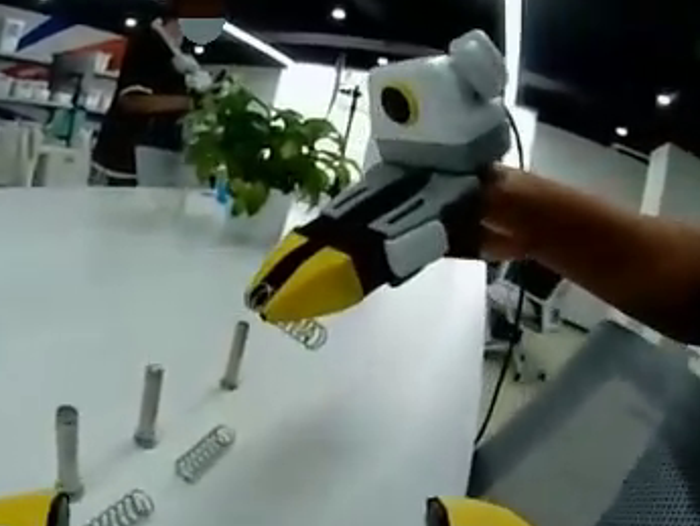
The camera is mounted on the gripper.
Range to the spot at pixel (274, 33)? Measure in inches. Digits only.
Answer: 194
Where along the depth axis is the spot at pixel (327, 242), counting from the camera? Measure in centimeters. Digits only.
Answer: 23
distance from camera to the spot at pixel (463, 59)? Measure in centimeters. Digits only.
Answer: 21
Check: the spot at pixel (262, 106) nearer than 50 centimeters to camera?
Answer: Nope.
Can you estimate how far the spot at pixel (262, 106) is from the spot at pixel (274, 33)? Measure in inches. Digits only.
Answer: 193
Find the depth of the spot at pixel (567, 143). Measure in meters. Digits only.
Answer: 4.69
